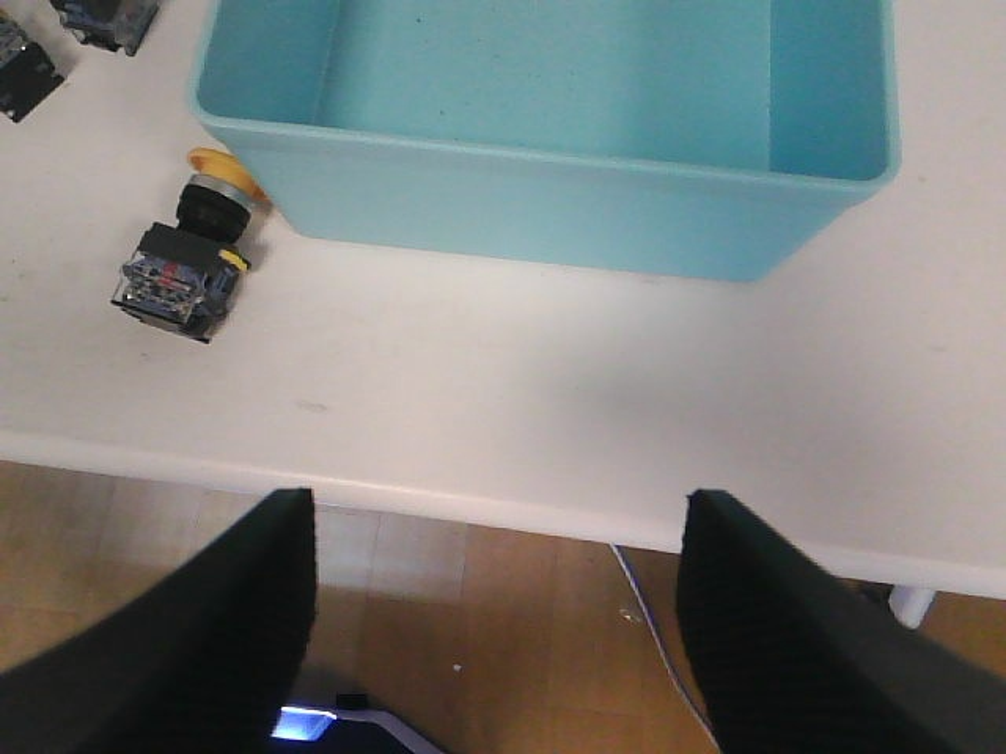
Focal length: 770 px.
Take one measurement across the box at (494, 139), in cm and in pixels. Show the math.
Actual size ~ 23.1 cm
Edges: (219, 139), (896, 139)
Size in pixels = 896 - 219 = 677 px
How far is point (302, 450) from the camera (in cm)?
33.7
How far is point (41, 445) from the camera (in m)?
0.337
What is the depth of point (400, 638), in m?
1.048
